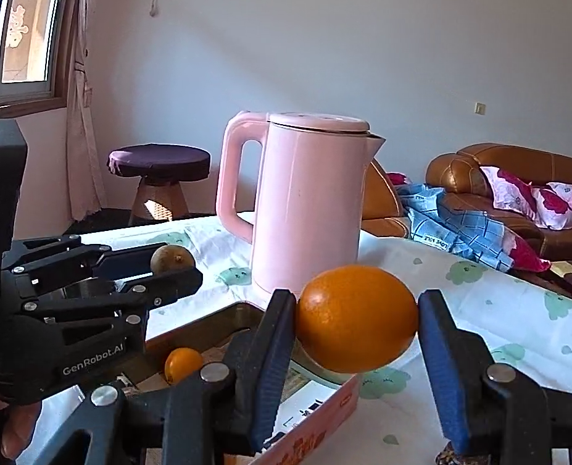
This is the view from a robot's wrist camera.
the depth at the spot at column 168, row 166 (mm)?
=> ~1957 mm
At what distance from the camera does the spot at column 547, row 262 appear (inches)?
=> ~55.9 in
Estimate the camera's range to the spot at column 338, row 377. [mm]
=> ~325 mm
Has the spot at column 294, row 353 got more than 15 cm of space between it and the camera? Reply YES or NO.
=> YES
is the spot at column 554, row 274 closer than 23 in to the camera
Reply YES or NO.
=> NO
